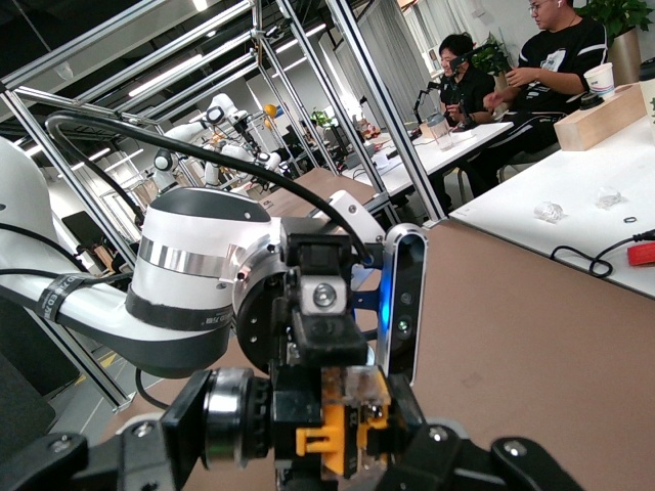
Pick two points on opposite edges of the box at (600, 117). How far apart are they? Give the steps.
True size ≈ 10.1 cm
Edge pixels: (594, 107), (611, 135)
Size in the image = √((611 - 594)² + (135 - 107)²) = 33 px
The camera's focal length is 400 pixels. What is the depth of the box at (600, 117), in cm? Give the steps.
Depth = focal length · true size / size in the image = 400 · 10.1 / 33 = 122.4 cm
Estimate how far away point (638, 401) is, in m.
0.468
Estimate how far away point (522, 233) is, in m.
0.942
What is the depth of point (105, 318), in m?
0.319
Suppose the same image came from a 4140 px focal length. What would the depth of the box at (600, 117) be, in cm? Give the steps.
Depth = focal length · true size / size in the image = 4140 · 10.1 / 33 = 1267.1 cm
